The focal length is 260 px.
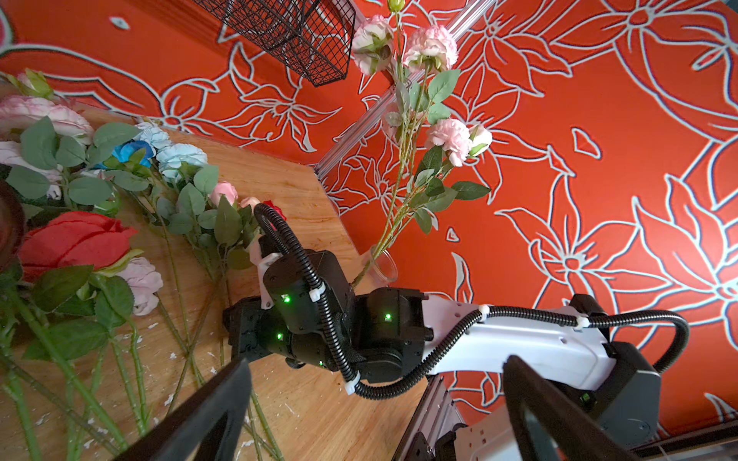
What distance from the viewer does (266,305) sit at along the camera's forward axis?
31.6 centimetres

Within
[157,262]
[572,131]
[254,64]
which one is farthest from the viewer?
[572,131]

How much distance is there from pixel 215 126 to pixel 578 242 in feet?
2.882

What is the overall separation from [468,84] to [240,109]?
596 millimetres

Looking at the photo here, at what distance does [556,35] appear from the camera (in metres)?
0.629

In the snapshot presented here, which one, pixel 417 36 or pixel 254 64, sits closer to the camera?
pixel 417 36

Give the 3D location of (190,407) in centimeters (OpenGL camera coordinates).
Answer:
(-4.9, -4.6, -6.8)

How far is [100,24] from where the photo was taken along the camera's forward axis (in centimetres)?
36.8

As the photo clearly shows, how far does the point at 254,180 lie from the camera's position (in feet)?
2.030

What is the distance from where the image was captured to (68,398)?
0.238 m

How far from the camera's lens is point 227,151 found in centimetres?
59.9

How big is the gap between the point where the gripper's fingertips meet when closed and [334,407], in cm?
43.5

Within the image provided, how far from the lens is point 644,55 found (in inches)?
21.82

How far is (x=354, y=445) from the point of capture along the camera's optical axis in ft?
1.427

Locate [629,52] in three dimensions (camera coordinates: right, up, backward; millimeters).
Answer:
(559, 349, -567)

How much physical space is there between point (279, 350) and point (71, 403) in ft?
0.607

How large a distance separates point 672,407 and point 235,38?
1114 millimetres

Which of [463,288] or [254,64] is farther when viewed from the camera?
[463,288]

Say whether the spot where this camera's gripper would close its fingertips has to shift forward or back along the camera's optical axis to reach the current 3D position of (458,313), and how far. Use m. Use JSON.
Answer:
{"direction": "forward", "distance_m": 0.183}

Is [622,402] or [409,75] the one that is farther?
[409,75]

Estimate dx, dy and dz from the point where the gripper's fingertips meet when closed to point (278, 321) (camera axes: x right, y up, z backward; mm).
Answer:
(-112, -59, -209)

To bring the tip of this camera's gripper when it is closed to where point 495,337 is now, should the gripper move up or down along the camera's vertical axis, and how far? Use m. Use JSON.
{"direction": "down", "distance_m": 0.056}

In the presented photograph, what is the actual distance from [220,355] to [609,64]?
0.926m

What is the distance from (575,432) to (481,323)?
0.219 m

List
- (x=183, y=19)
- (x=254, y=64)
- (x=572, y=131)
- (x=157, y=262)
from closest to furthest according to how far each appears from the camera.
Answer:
(x=157, y=262)
(x=183, y=19)
(x=254, y=64)
(x=572, y=131)

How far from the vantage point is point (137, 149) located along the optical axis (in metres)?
0.370

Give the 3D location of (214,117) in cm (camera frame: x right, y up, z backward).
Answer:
(-35.6, 21.7, -57.2)
